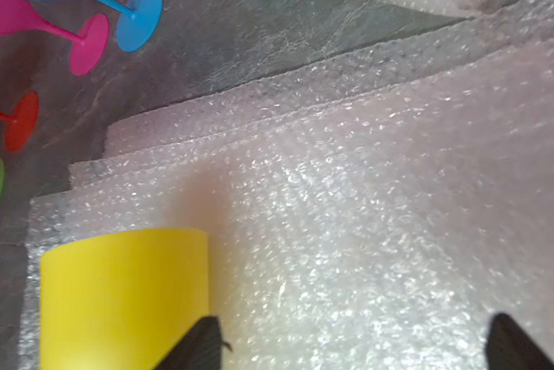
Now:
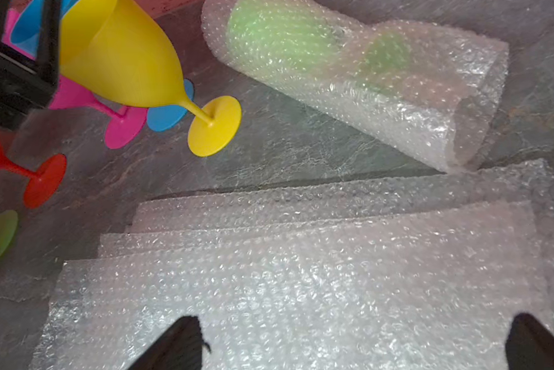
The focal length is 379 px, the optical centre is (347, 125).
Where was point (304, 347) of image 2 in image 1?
[300, 256]
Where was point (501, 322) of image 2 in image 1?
[540, 197]
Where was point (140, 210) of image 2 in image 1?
[110, 133]
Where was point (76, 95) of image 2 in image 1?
[14, 16]
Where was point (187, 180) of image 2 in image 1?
[159, 94]
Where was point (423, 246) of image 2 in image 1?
[431, 117]
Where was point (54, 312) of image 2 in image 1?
[34, 253]
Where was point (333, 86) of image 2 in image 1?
out of view
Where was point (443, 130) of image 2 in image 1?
out of view
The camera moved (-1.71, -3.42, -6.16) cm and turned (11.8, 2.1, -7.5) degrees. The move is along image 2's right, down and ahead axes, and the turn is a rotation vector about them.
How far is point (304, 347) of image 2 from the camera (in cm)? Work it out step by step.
Match in image 1: (300, 256)
Lens distortion: small, but non-square pixels can throw off triangulation
Estimated depth: about 25.9 cm
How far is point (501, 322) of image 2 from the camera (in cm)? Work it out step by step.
Match in image 1: (540, 197)
Lens distortion: small, but non-square pixels can throw off triangulation
Estimated depth: about 21.8 cm
